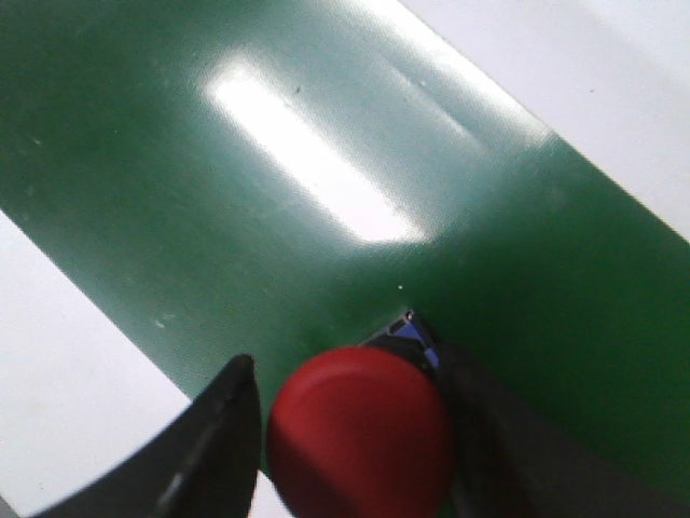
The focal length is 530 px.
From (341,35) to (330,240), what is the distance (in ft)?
0.230

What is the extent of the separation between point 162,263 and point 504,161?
0.122m

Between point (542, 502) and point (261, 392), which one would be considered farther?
point (261, 392)

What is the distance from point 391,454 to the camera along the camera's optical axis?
94 mm

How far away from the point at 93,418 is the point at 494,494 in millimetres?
238

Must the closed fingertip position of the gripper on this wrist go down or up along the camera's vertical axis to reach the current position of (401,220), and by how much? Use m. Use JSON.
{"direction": "up", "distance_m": 0.041}

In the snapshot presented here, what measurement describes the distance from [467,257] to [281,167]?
70 mm

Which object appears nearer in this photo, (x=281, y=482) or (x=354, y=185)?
(x=281, y=482)

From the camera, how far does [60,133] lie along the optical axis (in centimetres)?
19.7

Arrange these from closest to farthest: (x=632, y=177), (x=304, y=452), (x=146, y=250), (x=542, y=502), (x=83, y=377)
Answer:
(x=542, y=502) → (x=304, y=452) → (x=146, y=250) → (x=632, y=177) → (x=83, y=377)

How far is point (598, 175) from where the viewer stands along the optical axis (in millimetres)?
170

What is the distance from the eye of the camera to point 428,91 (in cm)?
17.7

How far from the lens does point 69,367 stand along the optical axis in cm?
26.8

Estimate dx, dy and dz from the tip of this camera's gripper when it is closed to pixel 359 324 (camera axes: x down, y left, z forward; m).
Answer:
(-0.006, -0.003, 0.062)

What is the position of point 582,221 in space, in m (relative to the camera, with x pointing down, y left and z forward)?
(-0.008, -0.077, 0.170)

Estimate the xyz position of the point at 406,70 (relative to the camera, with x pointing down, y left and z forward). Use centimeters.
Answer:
(-5.9, -2.2, 17.9)

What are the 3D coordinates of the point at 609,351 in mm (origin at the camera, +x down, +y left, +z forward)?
(33, -84, 168)

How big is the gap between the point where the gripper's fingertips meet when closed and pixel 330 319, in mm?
64

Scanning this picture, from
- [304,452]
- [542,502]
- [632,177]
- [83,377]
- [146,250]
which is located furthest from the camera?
[83,377]

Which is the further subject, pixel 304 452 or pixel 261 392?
pixel 261 392

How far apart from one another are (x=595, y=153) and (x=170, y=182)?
0.182 m

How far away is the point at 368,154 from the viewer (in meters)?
0.180

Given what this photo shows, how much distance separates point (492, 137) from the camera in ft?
0.572

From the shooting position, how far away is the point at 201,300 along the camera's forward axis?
186mm

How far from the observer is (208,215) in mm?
187

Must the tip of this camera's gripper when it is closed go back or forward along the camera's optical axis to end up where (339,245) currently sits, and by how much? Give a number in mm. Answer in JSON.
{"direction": "forward", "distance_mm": 64}
